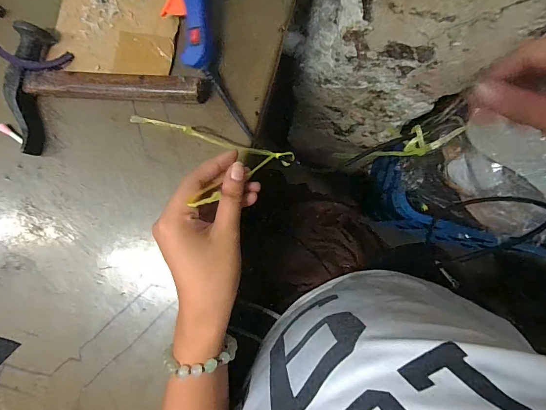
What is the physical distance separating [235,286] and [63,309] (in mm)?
184

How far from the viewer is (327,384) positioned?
0.20m

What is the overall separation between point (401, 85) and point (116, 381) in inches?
17.35

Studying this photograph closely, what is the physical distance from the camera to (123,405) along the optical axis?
30.2cm

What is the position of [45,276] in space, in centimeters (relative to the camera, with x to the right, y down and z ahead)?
(-21.8, 6.8, 31.2)

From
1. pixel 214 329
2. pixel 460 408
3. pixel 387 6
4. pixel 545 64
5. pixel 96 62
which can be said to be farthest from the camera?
pixel 96 62

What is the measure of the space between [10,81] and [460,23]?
40.2 centimetres

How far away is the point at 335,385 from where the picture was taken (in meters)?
0.19

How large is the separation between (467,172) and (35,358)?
0.63m

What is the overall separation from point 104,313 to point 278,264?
0.21 metres

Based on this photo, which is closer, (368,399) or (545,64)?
(368,399)

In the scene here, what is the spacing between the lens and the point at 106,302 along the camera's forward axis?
308 mm

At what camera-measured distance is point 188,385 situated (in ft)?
0.84

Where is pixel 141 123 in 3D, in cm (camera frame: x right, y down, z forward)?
(-12.3, -7.6, 30.5)

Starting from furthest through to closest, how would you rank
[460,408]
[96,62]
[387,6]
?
[96,62]
[387,6]
[460,408]

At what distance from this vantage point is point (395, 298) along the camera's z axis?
27.1cm

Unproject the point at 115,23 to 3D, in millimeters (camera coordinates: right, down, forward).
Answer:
(-156, -179, 320)

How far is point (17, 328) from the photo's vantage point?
12.30 inches

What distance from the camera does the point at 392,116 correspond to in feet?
1.69

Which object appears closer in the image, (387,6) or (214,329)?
(214,329)

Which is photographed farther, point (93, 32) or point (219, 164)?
point (93, 32)

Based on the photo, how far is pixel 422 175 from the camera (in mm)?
664

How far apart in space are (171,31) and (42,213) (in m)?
0.21
